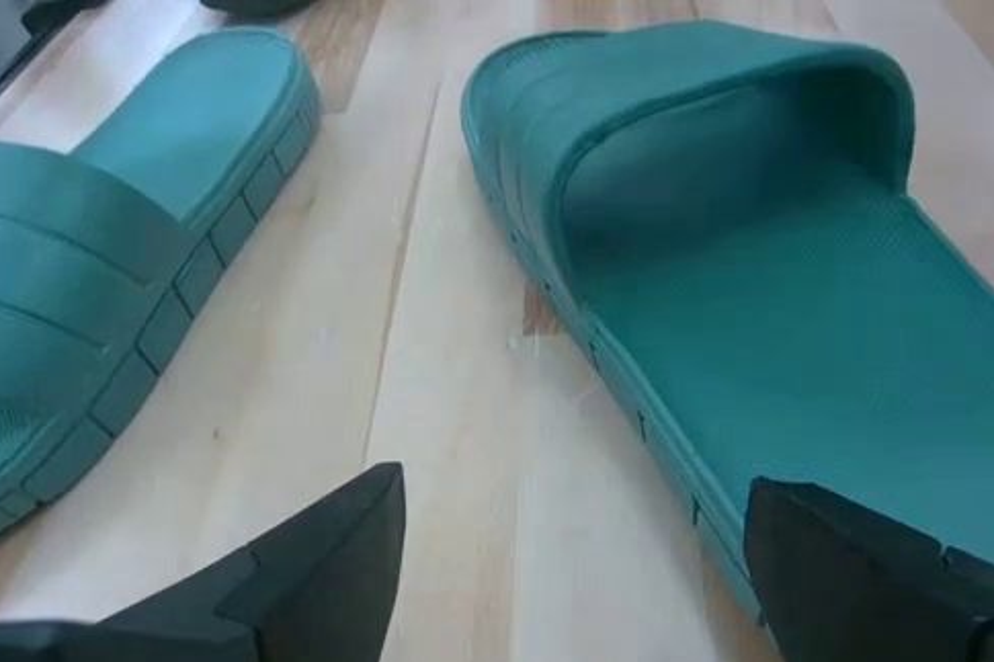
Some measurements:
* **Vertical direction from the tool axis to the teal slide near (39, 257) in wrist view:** up
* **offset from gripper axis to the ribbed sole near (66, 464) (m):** left: 0.141, down: 0.038
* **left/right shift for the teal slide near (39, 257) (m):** left: 0.146
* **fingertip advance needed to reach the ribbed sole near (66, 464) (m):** 0.076
